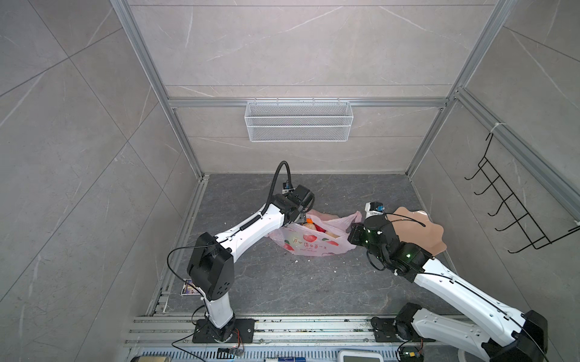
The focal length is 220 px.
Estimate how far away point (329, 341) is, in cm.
74.1
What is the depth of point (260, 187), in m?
1.165
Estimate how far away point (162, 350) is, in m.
0.712
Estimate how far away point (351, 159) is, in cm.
120.2
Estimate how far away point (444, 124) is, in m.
1.008
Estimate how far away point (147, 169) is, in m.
0.842
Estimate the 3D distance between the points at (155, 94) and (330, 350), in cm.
114.3
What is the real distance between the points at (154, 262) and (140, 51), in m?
0.790
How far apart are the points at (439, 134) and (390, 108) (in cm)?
28.7
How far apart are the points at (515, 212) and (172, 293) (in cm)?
119.5
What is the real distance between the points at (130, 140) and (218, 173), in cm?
52.9
